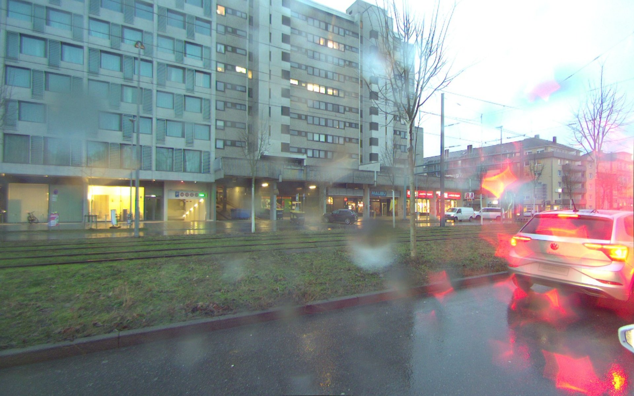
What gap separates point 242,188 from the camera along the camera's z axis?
50892 millimetres

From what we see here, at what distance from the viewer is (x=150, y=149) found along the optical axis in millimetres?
33012

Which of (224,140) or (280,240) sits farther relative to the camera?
(224,140)

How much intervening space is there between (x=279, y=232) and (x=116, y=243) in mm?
6899

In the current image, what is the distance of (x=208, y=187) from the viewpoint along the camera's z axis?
3773 centimetres

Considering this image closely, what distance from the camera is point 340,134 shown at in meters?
59.4

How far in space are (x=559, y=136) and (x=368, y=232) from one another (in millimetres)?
8573

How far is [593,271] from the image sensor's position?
4.60 meters

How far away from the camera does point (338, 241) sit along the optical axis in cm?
1165

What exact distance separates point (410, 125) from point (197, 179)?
34133mm

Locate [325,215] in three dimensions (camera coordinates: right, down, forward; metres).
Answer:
(0.76, 1.78, 38.38)

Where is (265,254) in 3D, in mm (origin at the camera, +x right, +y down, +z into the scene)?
(-1364, 1320, 8311)

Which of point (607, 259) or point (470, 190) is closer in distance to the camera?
point (607, 259)

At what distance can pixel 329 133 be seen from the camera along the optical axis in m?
58.3

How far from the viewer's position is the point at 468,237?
13.4m

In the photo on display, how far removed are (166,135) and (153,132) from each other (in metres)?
1.17

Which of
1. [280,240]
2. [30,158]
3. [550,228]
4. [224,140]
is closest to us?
[550,228]

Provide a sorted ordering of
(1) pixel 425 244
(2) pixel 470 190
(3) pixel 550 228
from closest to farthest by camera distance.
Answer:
1. (3) pixel 550 228
2. (1) pixel 425 244
3. (2) pixel 470 190

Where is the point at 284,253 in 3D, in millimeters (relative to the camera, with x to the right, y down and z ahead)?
(-886, 1312, 8268)

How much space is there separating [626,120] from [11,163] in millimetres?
40546

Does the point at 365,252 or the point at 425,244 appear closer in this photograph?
the point at 365,252

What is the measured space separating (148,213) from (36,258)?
98.2 ft

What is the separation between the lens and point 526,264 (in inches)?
208
